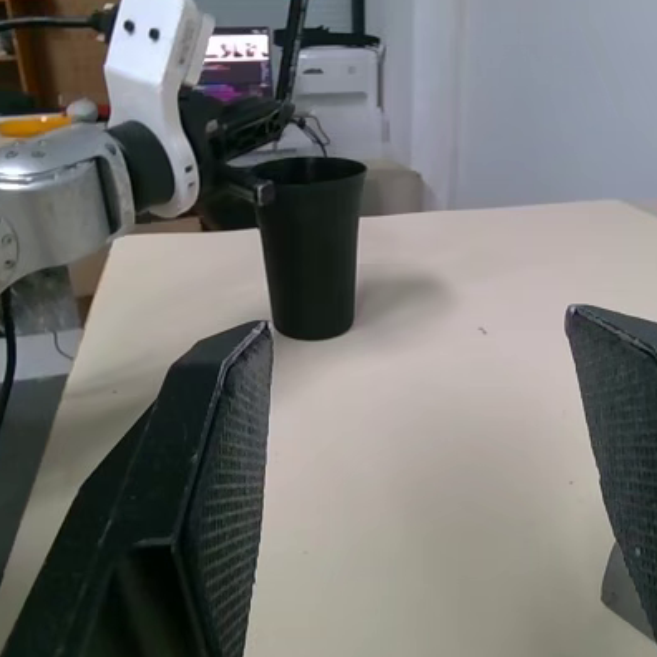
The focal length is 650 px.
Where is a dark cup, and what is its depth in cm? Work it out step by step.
Position in the image: (311, 246)
Edge pixels: (262, 248), (357, 248)
Size in the image = 357 - 262 = 95 px
True size ~ 6.6 cm
Distance = focal length * true size / size in the image = 650 * 6.6 / 95 = 45.2 cm
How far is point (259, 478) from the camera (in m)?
0.087
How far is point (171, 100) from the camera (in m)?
0.335
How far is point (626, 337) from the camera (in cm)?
8.2
